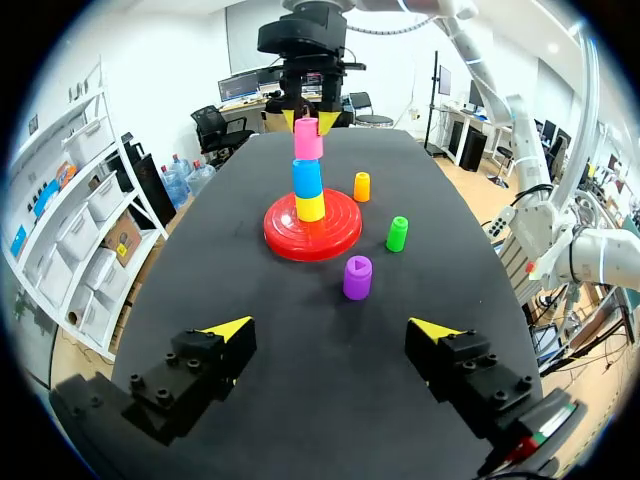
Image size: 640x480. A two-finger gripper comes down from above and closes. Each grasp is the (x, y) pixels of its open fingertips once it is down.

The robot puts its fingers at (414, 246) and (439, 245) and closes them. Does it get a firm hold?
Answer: No

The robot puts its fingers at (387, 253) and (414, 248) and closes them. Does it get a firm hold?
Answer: No

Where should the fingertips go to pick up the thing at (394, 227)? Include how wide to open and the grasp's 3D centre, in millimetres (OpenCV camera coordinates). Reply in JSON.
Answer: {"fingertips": [[382, 233], [411, 241]], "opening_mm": 46, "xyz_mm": [103, -11, 314]}

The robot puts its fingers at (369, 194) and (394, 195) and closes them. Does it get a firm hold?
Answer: No

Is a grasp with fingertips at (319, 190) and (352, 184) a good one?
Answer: No

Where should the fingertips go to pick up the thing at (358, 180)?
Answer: [[349, 188], [374, 190]]

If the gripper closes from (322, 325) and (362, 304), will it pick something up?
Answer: No

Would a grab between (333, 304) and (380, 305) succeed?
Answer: No

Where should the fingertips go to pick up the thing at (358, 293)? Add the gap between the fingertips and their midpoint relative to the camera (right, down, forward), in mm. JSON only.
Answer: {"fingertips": [[336, 279], [378, 283]], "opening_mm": 54, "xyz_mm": [35, 47, 264]}

